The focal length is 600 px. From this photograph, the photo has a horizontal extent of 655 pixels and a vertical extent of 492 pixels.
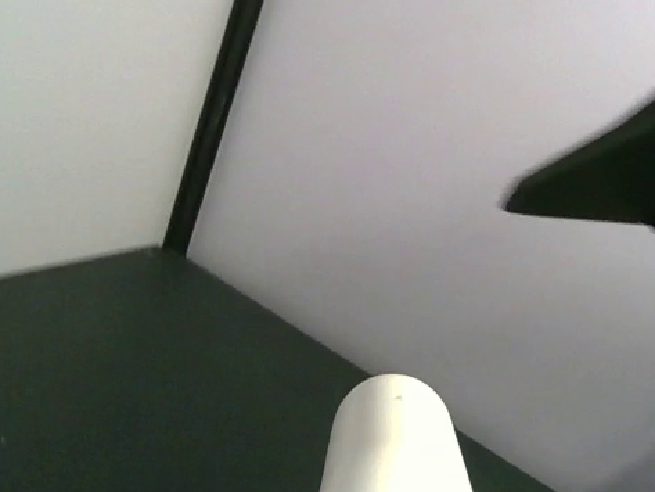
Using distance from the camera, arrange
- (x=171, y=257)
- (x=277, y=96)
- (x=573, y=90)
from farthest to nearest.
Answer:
1. (x=171, y=257)
2. (x=277, y=96)
3. (x=573, y=90)

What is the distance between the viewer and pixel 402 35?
0.74 metres

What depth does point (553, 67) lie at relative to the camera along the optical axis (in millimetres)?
656

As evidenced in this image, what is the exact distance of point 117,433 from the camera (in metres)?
0.57

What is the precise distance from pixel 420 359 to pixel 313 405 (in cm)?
17.1

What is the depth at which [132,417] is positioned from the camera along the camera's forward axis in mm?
597

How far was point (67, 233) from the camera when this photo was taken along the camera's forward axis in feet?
2.63

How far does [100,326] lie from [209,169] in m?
0.31

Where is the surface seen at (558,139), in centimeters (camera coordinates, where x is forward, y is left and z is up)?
(66.6, -26.6, 12.3)

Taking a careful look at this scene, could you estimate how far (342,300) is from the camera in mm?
846

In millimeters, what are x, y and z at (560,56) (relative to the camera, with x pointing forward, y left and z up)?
(651, -263, 215)

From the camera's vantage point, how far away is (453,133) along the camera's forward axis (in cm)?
72.9

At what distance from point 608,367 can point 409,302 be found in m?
0.26

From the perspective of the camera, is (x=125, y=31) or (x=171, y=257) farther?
(x=171, y=257)

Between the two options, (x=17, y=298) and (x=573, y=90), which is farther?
(x=17, y=298)

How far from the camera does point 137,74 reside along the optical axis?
766 millimetres

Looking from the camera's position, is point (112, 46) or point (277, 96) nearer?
point (112, 46)

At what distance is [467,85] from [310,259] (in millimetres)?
325

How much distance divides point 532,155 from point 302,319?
40.1 cm

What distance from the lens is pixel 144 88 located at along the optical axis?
786mm

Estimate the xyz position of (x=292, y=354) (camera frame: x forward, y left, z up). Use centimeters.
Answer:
(79.0, 4.2, -13.9)

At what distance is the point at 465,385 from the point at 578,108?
37.1 cm

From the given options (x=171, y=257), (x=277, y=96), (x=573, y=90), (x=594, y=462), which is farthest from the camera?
(x=171, y=257)
